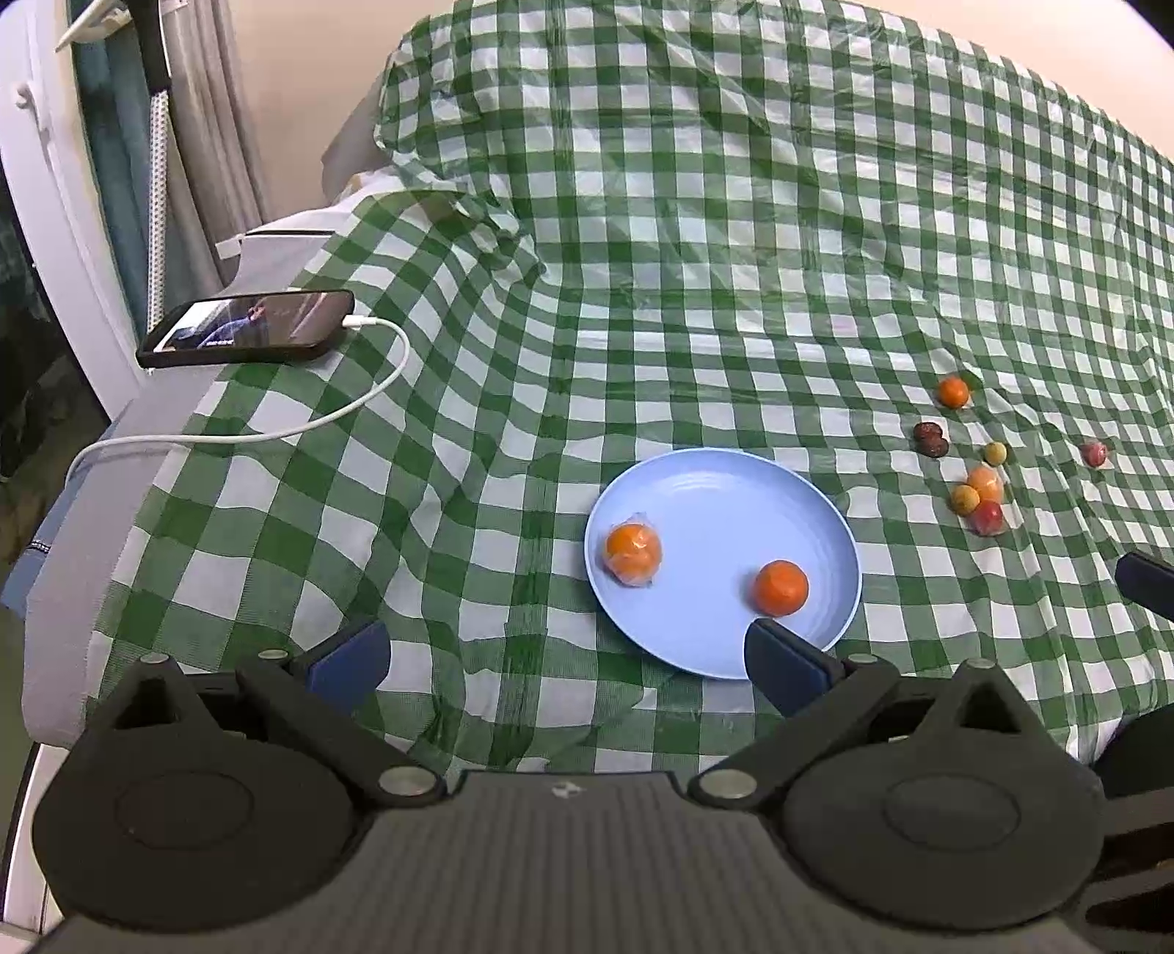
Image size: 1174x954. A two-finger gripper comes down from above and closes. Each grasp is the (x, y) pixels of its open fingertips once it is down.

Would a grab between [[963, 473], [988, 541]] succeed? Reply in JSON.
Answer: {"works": true}

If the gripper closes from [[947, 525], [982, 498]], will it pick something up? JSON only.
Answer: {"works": false, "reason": "finger_hits_object"}

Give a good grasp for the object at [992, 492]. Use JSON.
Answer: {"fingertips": [[962, 524], [1005, 496]]}

